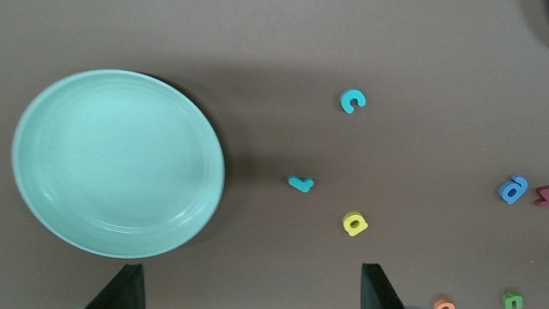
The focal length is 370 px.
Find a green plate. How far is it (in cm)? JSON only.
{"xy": [118, 157], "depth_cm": 37.7}
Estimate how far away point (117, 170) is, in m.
0.381
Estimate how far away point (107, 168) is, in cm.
38.0
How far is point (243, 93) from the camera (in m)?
0.373
